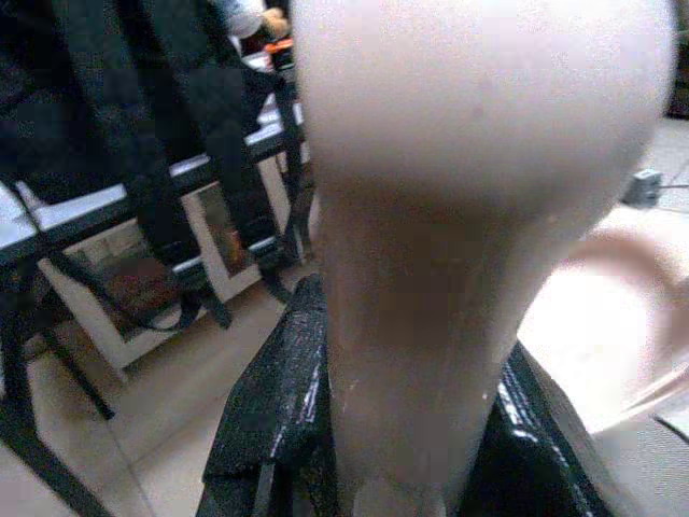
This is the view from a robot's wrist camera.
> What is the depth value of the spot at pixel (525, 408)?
Approximately 5.9 cm.
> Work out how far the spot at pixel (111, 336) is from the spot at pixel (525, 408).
Best guess: 123.5 cm.
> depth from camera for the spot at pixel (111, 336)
Around 110.9 cm.
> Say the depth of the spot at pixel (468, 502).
That's 6.2 cm.
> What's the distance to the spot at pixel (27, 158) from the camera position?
40.9 cm.
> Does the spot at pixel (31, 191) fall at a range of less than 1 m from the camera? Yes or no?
Yes.
